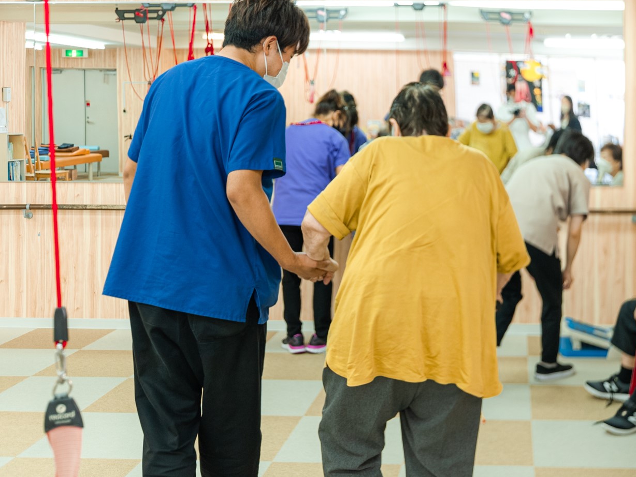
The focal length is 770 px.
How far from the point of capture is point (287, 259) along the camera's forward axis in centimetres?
183

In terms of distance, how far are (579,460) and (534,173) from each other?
4.85ft

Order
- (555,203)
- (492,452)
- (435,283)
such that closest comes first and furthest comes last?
(435,283) → (492,452) → (555,203)

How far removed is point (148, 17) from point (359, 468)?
4.07 meters

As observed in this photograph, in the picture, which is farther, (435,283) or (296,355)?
(296,355)

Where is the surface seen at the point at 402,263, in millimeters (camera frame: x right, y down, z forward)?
(196, 59, 1794)

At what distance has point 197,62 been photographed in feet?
5.88

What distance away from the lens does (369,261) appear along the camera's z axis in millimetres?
1828

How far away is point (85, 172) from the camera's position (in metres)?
5.31

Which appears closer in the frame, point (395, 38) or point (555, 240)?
point (555, 240)

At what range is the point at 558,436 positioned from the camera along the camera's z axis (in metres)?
3.25

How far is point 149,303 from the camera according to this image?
5.77 ft

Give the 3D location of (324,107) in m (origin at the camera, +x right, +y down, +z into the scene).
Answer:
(0.04, -0.80, 4.72)

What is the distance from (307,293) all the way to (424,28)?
1.95 m

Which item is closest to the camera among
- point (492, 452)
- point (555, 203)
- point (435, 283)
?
point (435, 283)

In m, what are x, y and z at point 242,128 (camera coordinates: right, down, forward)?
(-0.17, -0.24, 1.70)

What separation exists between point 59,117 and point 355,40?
2077 mm

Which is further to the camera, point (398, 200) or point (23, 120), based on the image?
point (23, 120)

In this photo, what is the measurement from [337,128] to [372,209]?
306 cm

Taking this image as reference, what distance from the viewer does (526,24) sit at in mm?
5087

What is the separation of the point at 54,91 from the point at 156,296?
13.0 ft

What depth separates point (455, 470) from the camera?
189 centimetres

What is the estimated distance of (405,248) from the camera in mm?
1793
